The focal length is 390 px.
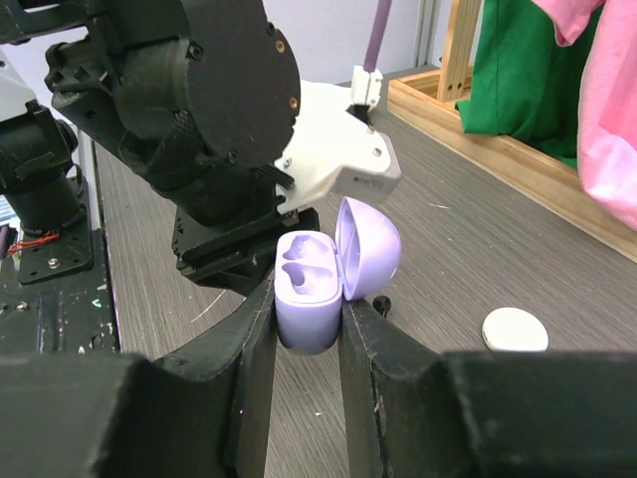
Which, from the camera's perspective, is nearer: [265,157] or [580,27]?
[265,157]

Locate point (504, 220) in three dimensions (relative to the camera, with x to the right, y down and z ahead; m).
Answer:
(0.220, -0.027, 0.448)

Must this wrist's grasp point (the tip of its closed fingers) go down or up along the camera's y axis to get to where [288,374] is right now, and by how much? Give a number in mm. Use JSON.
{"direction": "down", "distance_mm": 88}

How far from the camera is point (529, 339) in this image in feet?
1.012

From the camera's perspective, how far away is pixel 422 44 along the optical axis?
2.900 ft

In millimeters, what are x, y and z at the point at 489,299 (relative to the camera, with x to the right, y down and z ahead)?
(165, 52, 364)

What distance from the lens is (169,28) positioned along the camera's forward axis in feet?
0.427

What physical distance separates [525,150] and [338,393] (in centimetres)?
36.6

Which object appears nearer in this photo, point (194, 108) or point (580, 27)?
point (194, 108)

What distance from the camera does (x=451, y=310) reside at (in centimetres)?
35.6

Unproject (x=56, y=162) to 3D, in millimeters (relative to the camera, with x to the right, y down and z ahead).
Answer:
(-264, -83, 398)

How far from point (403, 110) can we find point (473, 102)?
0.164 m

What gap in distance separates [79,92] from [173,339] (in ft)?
0.753

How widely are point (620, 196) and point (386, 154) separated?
0.278 m

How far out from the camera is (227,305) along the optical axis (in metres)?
0.370

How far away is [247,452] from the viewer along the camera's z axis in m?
0.080

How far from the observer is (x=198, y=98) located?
0.130 metres

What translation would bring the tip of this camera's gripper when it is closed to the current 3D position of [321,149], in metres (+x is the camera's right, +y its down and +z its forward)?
(0.007, -0.070, 0.070)

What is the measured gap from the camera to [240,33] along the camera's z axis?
0.135 m

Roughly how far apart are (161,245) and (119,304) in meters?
0.086

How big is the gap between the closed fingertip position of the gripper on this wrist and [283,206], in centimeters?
9.1

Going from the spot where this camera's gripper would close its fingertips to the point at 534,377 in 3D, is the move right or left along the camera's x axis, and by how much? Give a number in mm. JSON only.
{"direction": "right", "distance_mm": 21}

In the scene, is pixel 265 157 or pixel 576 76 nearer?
pixel 265 157

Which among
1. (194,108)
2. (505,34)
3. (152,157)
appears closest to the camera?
(194,108)

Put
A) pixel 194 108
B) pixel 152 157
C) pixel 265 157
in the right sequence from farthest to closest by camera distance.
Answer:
pixel 152 157 → pixel 265 157 → pixel 194 108

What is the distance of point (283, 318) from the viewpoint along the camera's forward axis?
4.46 inches

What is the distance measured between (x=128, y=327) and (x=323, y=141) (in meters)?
0.258
